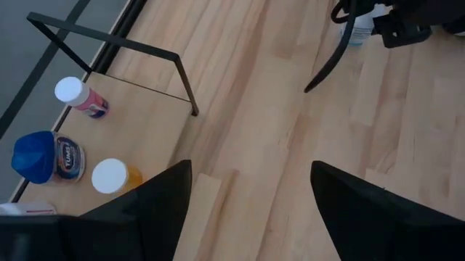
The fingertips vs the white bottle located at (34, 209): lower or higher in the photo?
The fingertips are higher in the photo.
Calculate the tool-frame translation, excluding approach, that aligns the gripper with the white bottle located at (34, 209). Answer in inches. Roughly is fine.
Aligning the claw with the white bottle located at (34, 209) in the gripper frame takes 11 in left and 6 in down.
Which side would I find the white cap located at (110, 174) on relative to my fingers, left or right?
To center on the white cap located at (110, 174), the arm must translate left.
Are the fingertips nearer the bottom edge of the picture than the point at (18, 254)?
No.
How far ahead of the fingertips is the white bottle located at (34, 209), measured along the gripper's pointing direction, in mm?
Along the tool axis, the white bottle located at (34, 209) sits beyond the tool tip by 166 mm.
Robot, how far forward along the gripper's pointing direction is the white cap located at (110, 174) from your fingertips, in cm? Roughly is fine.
Moving straight along its axis, the tool tip reaches the level of the white cap located at (110, 174) after 17 cm.
